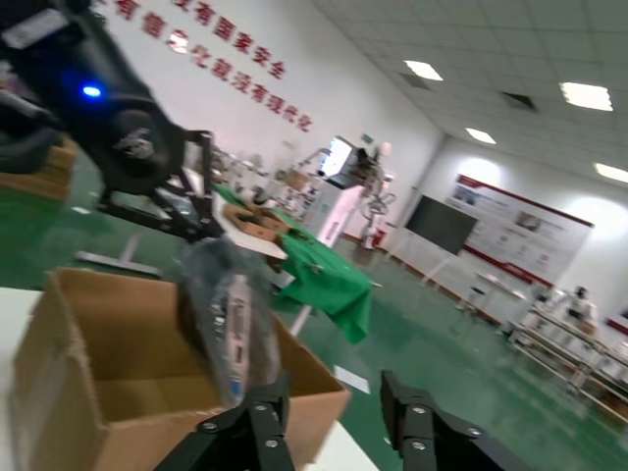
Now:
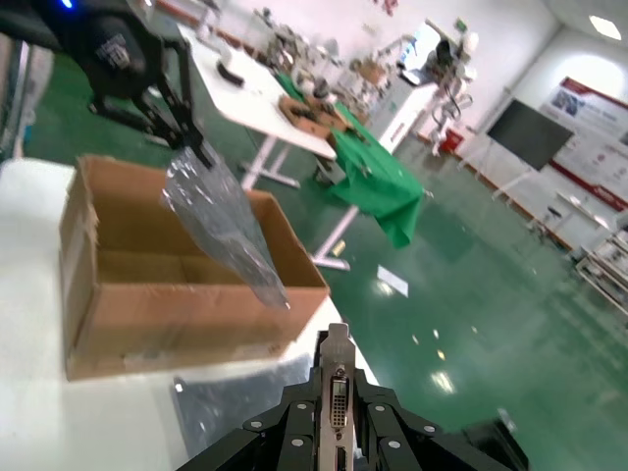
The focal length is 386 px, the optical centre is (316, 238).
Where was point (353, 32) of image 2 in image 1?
[275, 148]
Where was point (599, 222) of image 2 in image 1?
[517, 295]
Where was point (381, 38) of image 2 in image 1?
[300, 152]
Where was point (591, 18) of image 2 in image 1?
[467, 129]
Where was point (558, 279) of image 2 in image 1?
[497, 354]
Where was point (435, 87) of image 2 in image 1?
[360, 188]
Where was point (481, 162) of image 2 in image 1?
[405, 252]
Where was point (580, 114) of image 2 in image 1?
[478, 203]
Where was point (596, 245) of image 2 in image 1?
[520, 317]
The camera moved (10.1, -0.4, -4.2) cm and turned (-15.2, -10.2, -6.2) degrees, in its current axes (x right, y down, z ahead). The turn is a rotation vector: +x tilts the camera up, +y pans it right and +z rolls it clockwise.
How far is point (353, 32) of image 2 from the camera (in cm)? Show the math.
In image 1: (275, 148)
Lens distortion: small
With the camera's turn undone = (275, 148) rotated by (15.2, 10.2, 6.2) degrees = (361, 29)
Shift in x = 361 - 353 = 8 px, too small to triangulate
Depth ≈ 668.2 cm
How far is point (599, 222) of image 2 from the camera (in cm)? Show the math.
In image 1: (517, 295)
Lens distortion: small
With the camera's turn undone = (517, 295) rotated by (15.2, 10.2, 6.2) degrees = (608, 220)
Shift in x = 608 - 599 = 9 px, too small to triangulate
Depth ≈ 634.8 cm
